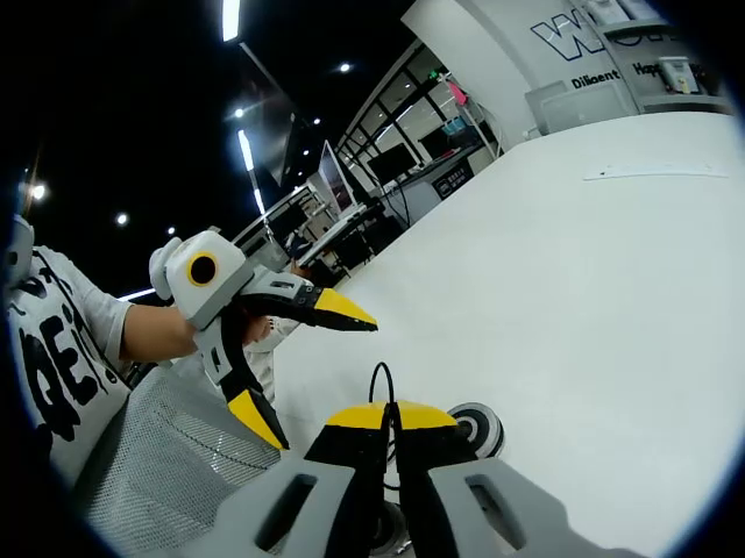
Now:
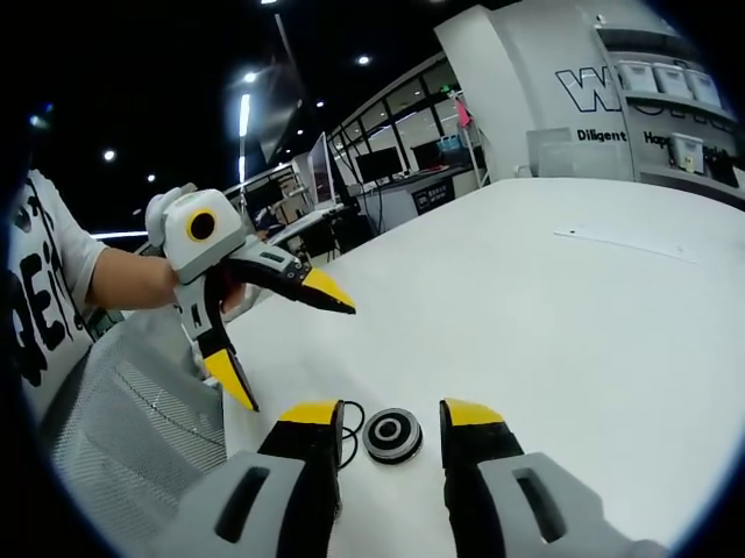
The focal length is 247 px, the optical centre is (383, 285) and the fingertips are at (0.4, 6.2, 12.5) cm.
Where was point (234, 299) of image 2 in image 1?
[255, 333]
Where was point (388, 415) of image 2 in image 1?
[459, 414]
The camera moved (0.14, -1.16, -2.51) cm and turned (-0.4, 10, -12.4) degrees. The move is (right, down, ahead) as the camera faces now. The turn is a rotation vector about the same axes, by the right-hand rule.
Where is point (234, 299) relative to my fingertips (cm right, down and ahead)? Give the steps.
Match in image 1: (255, 333)
Lens distortion: too large to triangulate
Estimated depth ≈ 22.4 cm
Right of the camera ≈ -15.5 cm
Down from the camera ≈ 1.5 cm
Offset = (right, down, depth) - fingertips = (-15.5, 1.5, 22.4) - (0.4, 6.2, 12.5) = (-15.9, -4.7, 9.9) cm
Between the fingers? no
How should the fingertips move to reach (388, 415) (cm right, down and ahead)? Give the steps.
Match in image 1: (459, 414)
Lens distortion: too large to triangulate
Estimated depth ≈ 16.2 cm
Right of the camera ≈ 0.4 cm
Down from the camera ≈ 9.5 cm
Offset = (right, down, depth) - fingertips = (0.4, 9.5, 16.2) - (0.4, 6.2, 12.5) = (0.0, 3.3, 3.7) cm
Between the fingers? no
